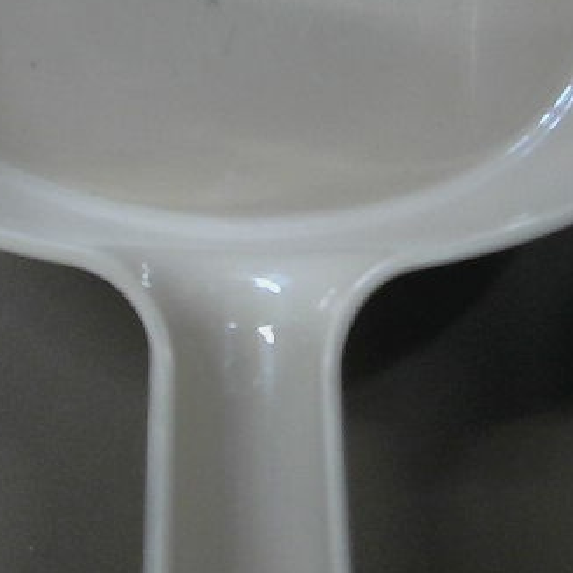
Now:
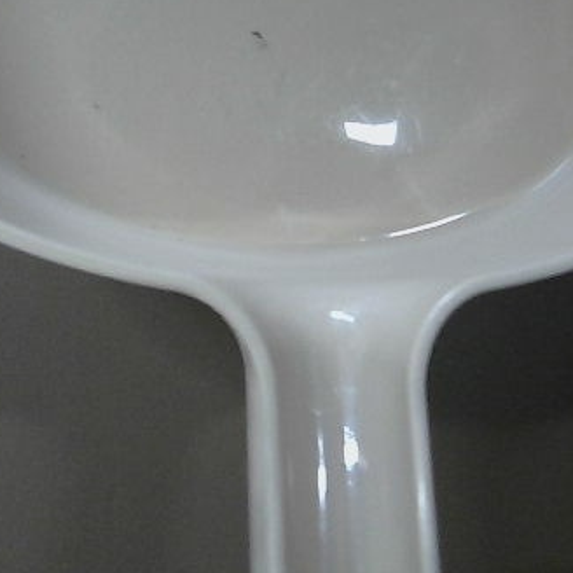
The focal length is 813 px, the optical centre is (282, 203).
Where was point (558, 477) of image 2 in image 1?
out of view
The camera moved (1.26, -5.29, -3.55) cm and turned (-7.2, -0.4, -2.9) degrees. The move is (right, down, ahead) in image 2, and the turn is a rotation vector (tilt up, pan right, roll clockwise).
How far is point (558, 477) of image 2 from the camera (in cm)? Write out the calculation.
Match in image 1: out of view, so can't triangulate
Depth ≈ 23.9 cm
